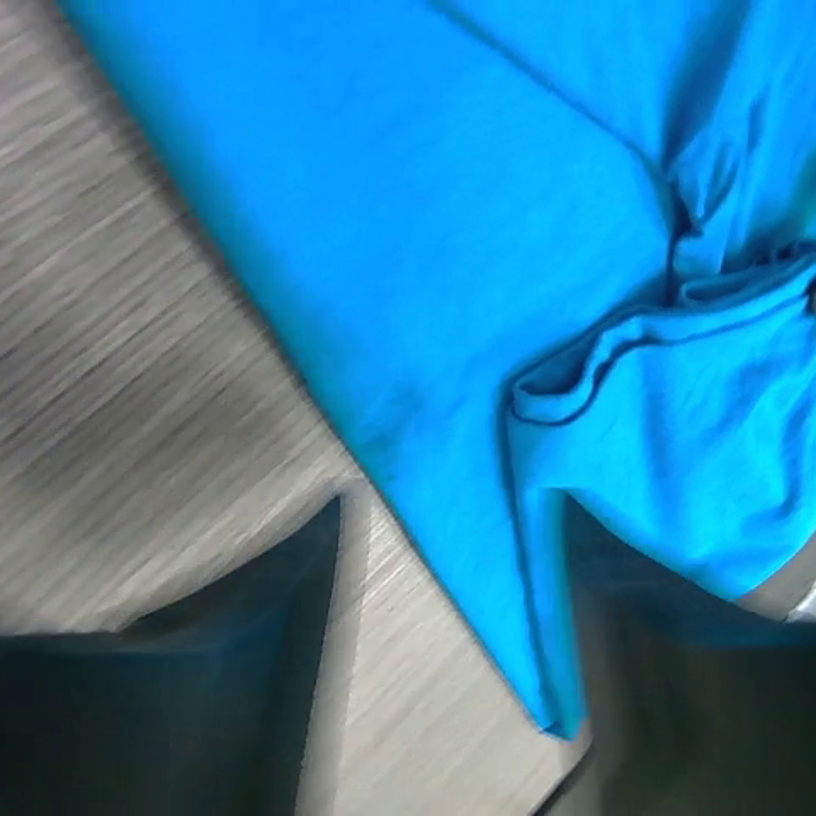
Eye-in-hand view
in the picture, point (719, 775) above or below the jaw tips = below
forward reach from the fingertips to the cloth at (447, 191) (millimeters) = 50
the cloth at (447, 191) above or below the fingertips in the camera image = above
